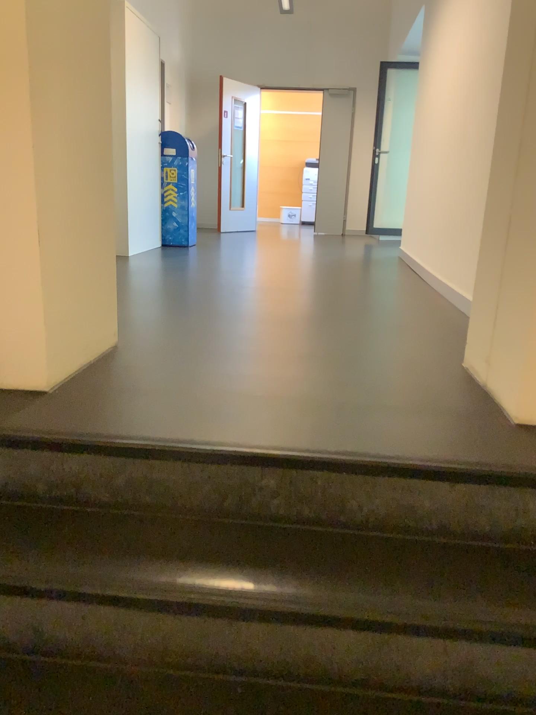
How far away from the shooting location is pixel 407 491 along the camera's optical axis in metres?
1.29

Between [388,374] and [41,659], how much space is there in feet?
4.02

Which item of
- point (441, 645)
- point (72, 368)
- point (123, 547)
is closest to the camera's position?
point (441, 645)

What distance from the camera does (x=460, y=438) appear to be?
1.42 m

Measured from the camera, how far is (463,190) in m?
3.42

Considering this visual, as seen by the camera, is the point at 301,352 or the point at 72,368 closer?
the point at 72,368

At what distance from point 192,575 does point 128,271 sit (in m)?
3.01

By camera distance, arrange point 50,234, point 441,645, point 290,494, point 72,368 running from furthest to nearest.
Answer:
point 72,368
point 50,234
point 290,494
point 441,645

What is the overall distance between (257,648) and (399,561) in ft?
1.09

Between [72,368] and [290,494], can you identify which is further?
[72,368]

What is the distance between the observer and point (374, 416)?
59.8 inches

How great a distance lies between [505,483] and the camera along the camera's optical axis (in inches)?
49.9

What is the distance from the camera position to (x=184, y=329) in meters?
2.38

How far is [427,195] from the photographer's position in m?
3.85

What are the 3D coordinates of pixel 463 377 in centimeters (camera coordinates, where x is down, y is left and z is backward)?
(9, -62, -188)

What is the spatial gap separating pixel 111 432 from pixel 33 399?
1.06ft

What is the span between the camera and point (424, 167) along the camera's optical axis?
3904 millimetres

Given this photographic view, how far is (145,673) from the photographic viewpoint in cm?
111

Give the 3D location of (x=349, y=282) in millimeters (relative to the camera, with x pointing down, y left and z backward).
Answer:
(-434, -527, -3814)

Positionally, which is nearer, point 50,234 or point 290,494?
point 290,494

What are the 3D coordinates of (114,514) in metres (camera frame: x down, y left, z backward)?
(0.36, 0.34, -1.32)

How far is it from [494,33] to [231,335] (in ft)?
7.62

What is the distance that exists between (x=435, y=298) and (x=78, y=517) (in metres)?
2.58
